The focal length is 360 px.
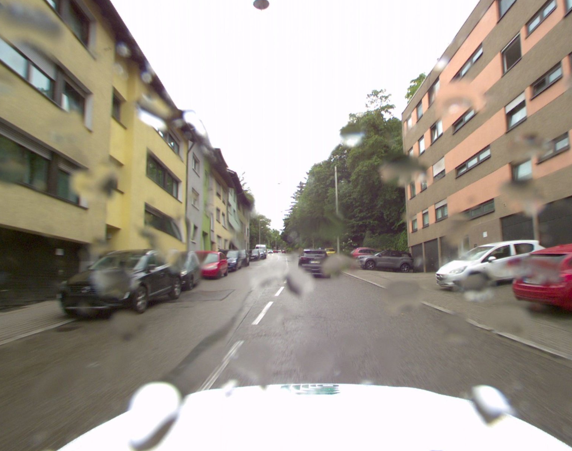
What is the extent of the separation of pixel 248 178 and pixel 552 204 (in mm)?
70106

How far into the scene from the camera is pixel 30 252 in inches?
432

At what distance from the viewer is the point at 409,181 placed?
29.1 metres

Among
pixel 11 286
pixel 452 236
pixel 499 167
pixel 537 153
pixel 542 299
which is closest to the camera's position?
pixel 542 299

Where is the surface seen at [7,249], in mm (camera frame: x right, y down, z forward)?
(-7340, 646, 9989)

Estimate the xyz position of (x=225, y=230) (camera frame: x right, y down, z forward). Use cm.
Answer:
(-684, 66, 4257)

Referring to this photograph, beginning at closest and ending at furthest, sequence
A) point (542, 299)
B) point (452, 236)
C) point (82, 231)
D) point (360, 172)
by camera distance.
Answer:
1. point (542, 299)
2. point (82, 231)
3. point (452, 236)
4. point (360, 172)

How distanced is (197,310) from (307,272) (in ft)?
34.1

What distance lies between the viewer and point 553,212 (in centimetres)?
1337

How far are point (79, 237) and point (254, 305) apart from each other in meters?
6.80

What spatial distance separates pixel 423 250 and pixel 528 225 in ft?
37.3

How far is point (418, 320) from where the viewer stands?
7.58m

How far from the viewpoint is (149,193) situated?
61.6ft

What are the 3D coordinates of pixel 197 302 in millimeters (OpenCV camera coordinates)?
(-2611, 2293, 10927)

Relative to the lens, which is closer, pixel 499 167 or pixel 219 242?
pixel 499 167

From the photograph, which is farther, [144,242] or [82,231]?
[144,242]

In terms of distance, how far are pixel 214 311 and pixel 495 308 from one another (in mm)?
6954

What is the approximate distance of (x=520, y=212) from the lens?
1524 cm

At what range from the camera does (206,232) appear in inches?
1259

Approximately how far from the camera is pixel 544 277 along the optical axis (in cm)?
747

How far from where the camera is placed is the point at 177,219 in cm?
2339

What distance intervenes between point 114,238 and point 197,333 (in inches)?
440
